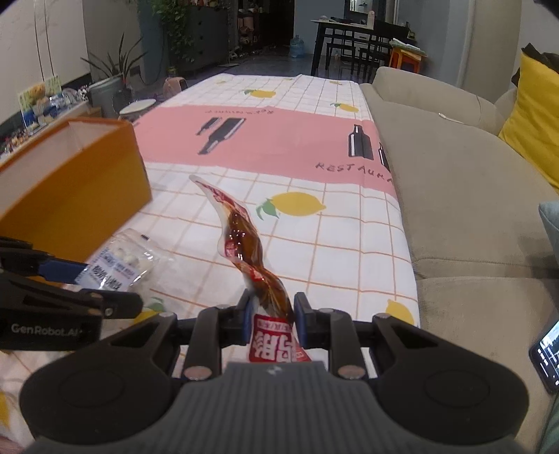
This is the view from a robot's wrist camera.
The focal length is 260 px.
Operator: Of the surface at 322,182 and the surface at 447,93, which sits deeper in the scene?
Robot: The surface at 447,93.
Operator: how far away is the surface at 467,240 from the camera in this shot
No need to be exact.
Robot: 29 centimeters.
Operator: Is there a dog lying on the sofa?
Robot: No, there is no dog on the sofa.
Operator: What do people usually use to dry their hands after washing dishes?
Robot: A kitchen towel
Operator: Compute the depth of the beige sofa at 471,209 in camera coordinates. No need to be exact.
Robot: 33 centimeters.
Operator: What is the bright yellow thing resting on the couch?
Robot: A cushion
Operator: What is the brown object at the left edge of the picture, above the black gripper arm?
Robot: It is an open cardboard box.
